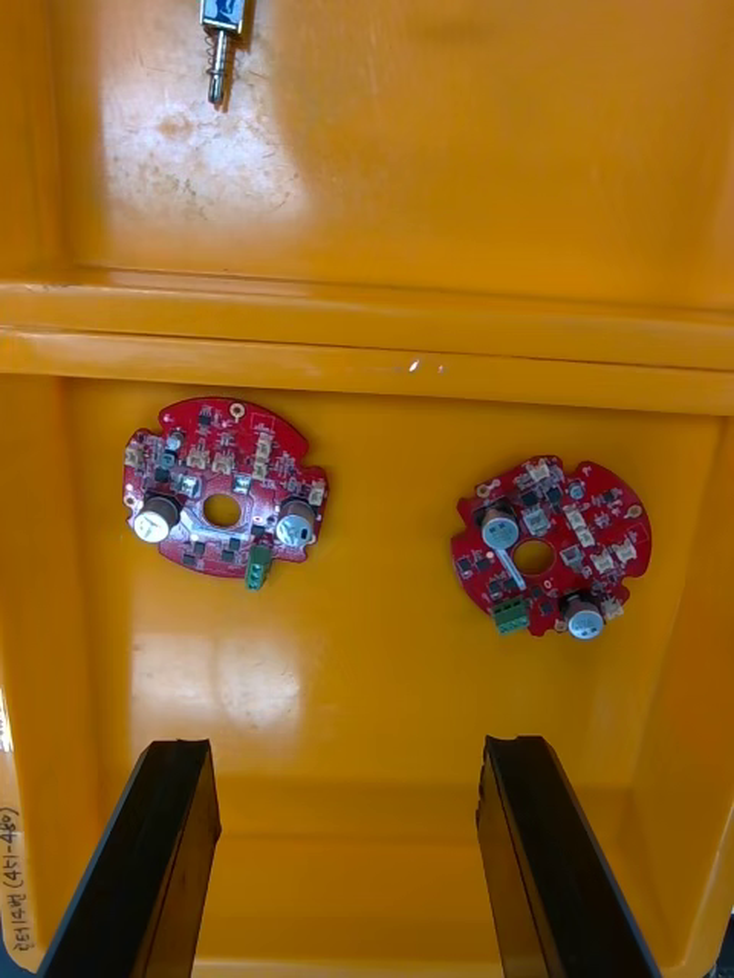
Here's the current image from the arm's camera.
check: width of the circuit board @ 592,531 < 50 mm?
No.
